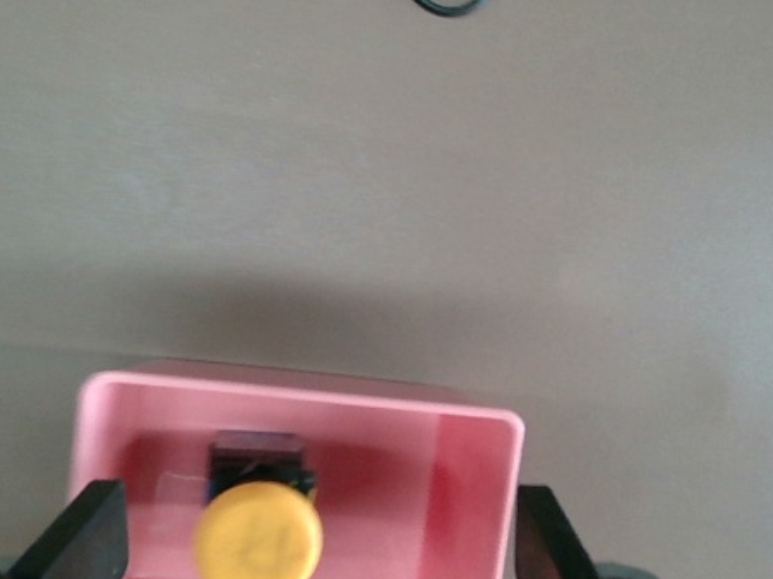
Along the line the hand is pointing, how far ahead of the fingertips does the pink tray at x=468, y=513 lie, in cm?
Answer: 8.6 cm.
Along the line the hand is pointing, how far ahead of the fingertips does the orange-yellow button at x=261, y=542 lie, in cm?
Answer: 3.4 cm.
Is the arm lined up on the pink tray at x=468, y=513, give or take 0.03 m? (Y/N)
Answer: N.
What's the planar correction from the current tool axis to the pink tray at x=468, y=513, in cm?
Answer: Go 4.9 cm to the right and 4.9 cm down.
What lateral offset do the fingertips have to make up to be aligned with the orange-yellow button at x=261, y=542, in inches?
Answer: Something like 0.9 in to the left.
